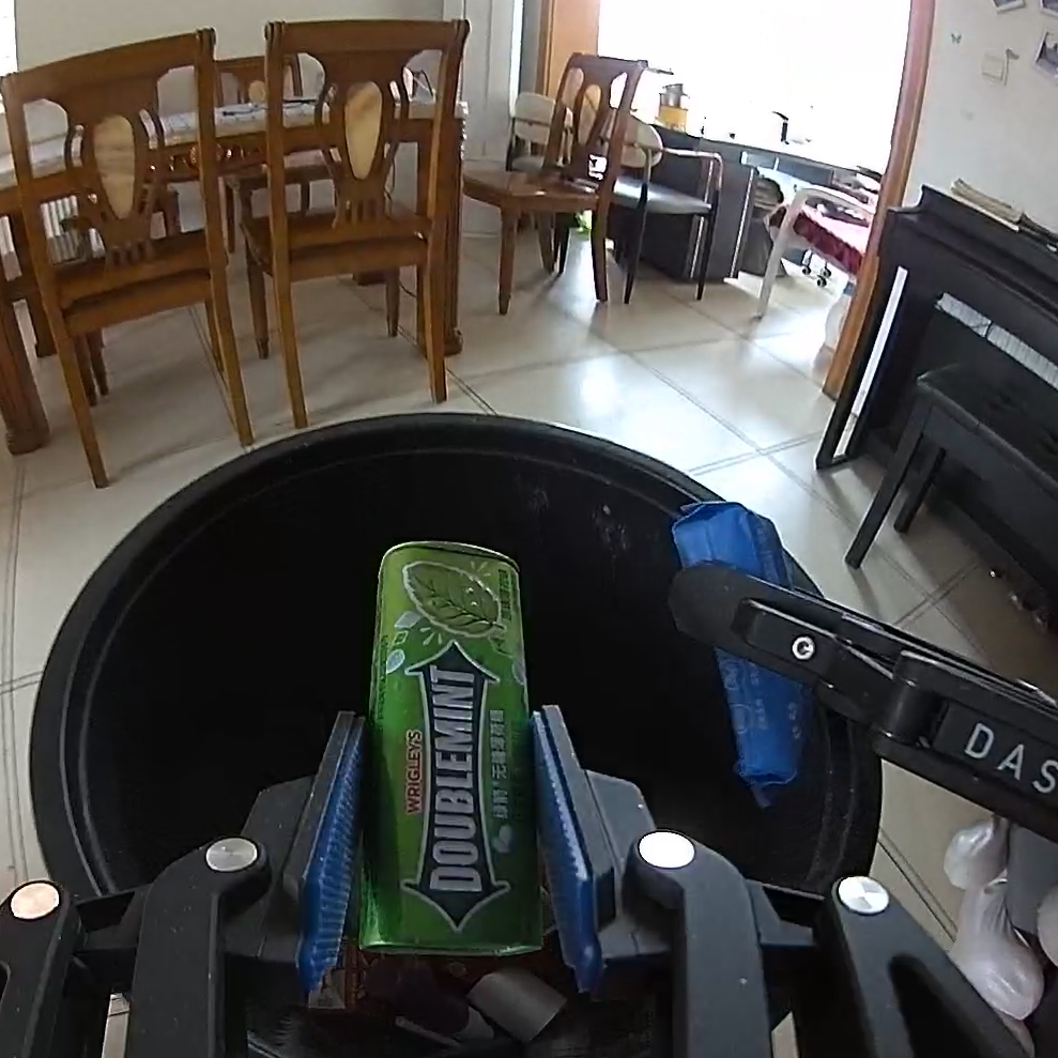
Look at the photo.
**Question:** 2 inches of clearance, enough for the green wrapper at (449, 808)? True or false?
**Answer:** true

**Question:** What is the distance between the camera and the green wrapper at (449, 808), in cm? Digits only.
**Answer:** 10.4

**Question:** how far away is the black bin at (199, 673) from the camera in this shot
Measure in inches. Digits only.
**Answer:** 9.7

